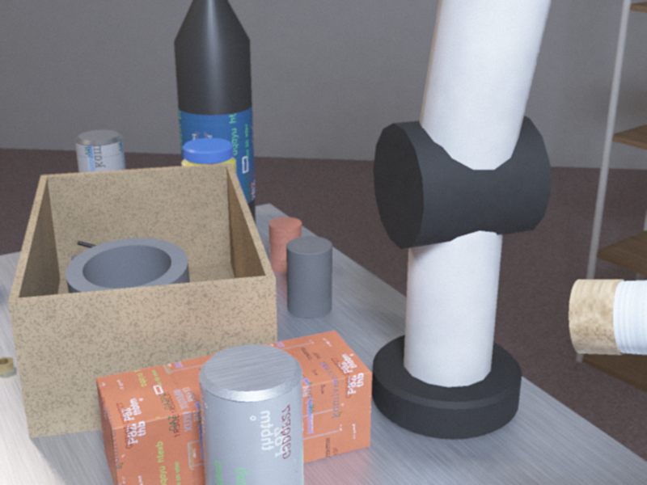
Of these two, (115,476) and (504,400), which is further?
(504,400)

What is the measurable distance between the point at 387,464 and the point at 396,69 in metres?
3.14

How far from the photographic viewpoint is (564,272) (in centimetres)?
276.3

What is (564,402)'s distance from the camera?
208.3 cm

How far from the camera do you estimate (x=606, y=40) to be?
3.52 metres

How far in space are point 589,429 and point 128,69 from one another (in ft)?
11.10

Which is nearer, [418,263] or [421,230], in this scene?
[421,230]

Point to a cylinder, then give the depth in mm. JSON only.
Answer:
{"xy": [309, 276], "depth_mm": 857}

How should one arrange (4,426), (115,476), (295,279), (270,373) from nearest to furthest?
1. (270,373)
2. (115,476)
3. (4,426)
4. (295,279)

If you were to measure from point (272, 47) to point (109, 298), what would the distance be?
3.14 m

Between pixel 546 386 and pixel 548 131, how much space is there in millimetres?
1799

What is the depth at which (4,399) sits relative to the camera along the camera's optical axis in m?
0.74

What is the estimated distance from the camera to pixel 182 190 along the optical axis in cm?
94.6

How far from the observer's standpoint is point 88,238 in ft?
3.10

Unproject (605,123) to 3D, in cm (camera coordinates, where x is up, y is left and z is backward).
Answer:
(50.0, -118.0, -365.5)

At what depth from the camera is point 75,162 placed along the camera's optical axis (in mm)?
3793

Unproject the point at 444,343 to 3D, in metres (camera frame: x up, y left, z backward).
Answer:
(-0.079, -0.095, -0.682)

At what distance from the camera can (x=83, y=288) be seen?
2.375ft
